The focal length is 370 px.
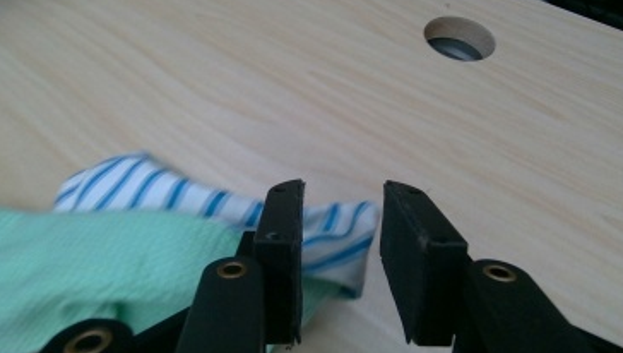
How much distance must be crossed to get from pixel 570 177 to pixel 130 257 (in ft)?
0.728

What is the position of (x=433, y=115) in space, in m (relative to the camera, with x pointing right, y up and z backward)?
(0.073, 0.036, -0.223)

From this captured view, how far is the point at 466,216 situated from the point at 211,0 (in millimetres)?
233

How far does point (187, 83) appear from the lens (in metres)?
0.230

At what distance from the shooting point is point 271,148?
0.672 feet

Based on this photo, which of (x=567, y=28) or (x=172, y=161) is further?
(x=567, y=28)

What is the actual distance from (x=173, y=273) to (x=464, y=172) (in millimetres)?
153

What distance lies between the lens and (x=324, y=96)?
22.8cm

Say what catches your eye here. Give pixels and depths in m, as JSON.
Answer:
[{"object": "striped collar", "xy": [149, 191], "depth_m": 0.176}]

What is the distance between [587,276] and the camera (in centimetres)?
17.1

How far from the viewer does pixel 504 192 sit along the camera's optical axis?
0.195 m

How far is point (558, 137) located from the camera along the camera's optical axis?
21.6 centimetres

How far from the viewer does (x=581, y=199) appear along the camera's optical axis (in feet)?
0.637

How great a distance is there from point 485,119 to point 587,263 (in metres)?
0.093

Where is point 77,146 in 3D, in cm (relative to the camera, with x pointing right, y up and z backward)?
(-12.8, 1.6, -20.1)

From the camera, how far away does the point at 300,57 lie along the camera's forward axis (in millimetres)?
247

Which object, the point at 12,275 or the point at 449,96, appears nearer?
the point at 12,275

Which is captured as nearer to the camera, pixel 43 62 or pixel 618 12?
pixel 43 62
